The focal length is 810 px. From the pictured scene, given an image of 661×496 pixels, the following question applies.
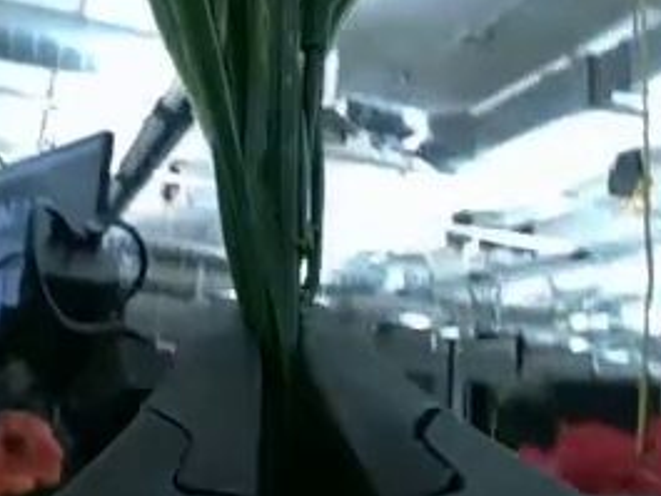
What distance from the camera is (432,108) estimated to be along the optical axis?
4.663 m

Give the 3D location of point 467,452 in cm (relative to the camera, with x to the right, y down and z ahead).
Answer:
(1.1, 1.7, 7.0)

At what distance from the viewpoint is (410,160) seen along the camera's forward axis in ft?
15.301

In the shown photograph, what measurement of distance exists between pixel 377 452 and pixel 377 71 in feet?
14.369

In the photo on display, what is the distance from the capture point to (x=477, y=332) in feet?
16.628

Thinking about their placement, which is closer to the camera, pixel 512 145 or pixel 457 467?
pixel 457 467

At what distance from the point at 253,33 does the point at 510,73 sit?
440.6 cm

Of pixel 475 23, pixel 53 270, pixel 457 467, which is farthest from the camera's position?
pixel 475 23

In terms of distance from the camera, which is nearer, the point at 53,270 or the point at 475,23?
the point at 53,270

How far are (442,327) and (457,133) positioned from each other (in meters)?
1.154

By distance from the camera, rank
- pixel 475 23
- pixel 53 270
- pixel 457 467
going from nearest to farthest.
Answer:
pixel 457 467
pixel 53 270
pixel 475 23

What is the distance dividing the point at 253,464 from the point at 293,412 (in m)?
0.024

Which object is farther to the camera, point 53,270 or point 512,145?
point 512,145

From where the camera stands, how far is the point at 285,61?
103 mm

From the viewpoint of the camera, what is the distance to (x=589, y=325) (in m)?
5.066

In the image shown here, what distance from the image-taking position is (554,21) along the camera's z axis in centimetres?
389.4

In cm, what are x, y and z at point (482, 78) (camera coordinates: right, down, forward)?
(77.0, -88.8, 438.2)

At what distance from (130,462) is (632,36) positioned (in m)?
4.206

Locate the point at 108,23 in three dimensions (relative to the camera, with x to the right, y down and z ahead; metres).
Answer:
(-1.068, -1.081, 3.754)

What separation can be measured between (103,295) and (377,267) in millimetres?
4470

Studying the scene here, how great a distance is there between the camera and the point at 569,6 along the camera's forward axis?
378.7cm

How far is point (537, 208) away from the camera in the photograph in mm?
5023

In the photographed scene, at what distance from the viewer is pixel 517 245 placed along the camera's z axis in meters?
5.161
